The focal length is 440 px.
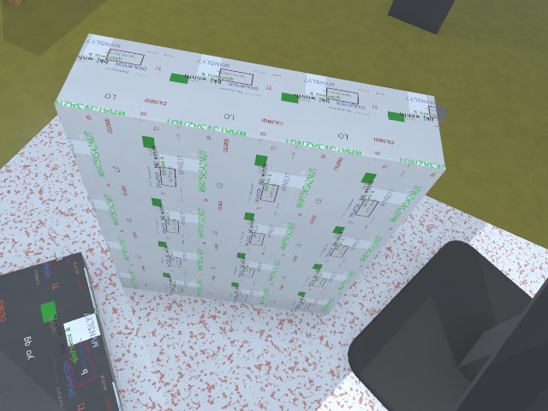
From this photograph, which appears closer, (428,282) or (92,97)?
(92,97)

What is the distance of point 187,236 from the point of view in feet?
1.124

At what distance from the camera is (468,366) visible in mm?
431

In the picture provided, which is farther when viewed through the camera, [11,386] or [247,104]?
[11,386]

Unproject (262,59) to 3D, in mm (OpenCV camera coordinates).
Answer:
(-51, -641, 1936)

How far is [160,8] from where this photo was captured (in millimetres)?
2012

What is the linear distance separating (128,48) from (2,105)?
1.629 metres

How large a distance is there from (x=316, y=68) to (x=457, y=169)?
29.40 inches

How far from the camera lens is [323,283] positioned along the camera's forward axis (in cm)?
39.8

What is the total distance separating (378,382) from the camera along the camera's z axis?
42.8 cm

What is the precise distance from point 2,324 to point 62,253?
3.54 inches

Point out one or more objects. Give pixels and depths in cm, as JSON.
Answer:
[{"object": "box", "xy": [242, 171], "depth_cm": 26.5}]

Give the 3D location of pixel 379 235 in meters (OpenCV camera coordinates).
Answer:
(0.076, 0.022, 0.316)

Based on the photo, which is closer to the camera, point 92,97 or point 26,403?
point 92,97

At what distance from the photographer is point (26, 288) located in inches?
16.07

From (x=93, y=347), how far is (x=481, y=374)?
0.323 meters

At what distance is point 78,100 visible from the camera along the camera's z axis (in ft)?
0.761

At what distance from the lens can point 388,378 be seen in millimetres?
431
